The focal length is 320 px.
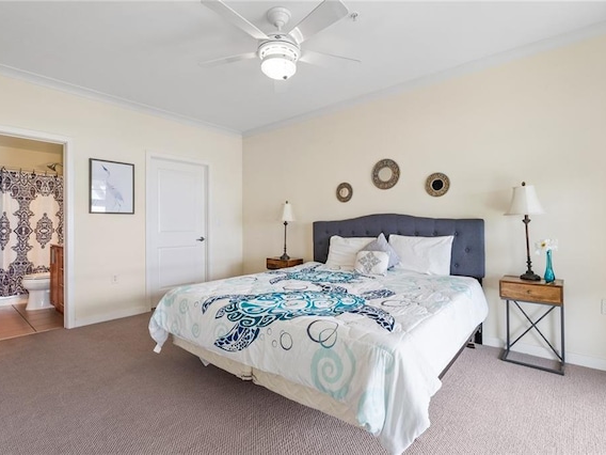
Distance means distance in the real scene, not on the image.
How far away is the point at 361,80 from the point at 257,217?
8.59ft

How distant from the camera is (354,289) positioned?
7.78 feet

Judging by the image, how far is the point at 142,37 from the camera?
8.47 feet

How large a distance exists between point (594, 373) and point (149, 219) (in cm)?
478

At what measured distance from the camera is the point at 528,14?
7.72 feet

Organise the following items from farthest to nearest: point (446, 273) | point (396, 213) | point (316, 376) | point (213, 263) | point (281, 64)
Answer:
point (213, 263) → point (396, 213) → point (446, 273) → point (281, 64) → point (316, 376)

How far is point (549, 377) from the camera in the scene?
7.67 ft

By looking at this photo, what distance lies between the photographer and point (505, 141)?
2895 millimetres

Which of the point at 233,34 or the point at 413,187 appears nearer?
the point at 233,34

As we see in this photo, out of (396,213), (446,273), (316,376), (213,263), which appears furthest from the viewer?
(213,263)

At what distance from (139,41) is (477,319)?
141 inches

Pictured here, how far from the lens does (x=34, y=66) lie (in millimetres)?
3014

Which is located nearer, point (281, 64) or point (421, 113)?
point (281, 64)

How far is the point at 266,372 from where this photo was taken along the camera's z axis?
174 cm

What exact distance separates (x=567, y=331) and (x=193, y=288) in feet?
9.99

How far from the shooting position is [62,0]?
2149 mm

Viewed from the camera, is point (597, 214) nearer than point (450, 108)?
Yes

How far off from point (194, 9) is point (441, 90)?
2423mm

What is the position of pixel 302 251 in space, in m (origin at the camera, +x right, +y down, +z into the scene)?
(-0.01, 0.35, 4.53)

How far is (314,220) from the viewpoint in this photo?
4.38 m

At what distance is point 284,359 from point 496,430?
49.4 inches

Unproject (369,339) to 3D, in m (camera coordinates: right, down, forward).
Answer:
(0.30, 0.50, 1.40)

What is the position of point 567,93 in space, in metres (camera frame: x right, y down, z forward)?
(2.19, -1.11, 2.62)
